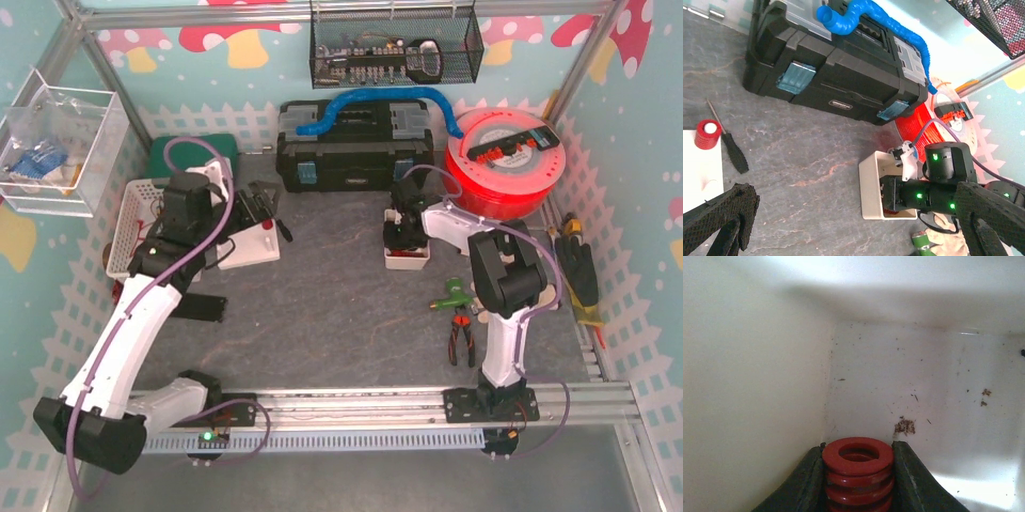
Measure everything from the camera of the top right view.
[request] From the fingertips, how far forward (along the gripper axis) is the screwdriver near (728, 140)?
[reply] 0.239 m
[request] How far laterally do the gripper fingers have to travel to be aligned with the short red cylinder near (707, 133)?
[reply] left by 0.214 m
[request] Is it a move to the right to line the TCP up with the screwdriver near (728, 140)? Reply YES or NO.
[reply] NO
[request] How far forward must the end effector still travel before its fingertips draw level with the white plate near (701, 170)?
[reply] 0.183 m
